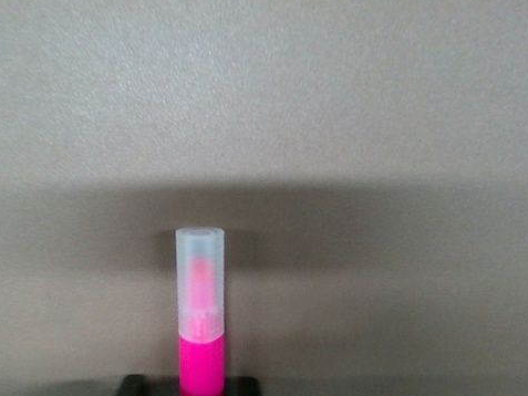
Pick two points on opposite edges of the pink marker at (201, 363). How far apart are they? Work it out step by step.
Actual size ~ 1.5 cm
Edge pixels: (180, 364), (224, 363)
Size in pixels = sqrt((224 - 180)**2 + (364 - 363)**2) = 44 px
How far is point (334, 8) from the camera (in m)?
0.124
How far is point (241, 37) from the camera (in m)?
0.126
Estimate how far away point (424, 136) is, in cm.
13.1
